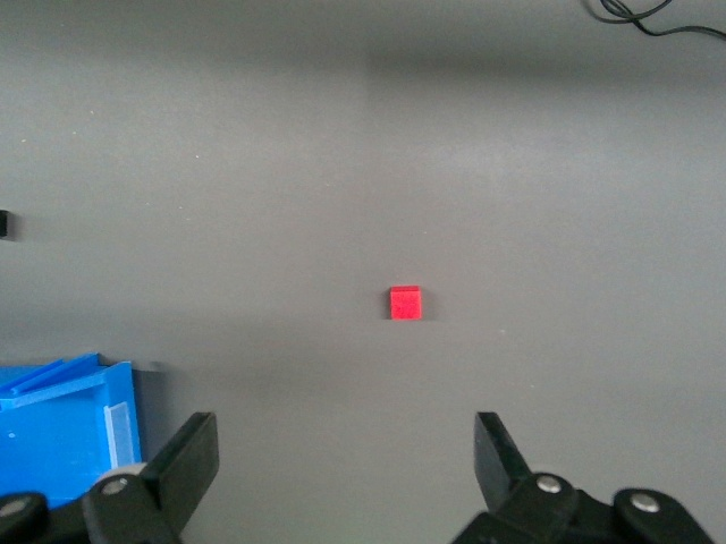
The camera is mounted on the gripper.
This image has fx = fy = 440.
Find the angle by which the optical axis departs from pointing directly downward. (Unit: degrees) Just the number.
9
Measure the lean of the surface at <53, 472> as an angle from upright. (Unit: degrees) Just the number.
90
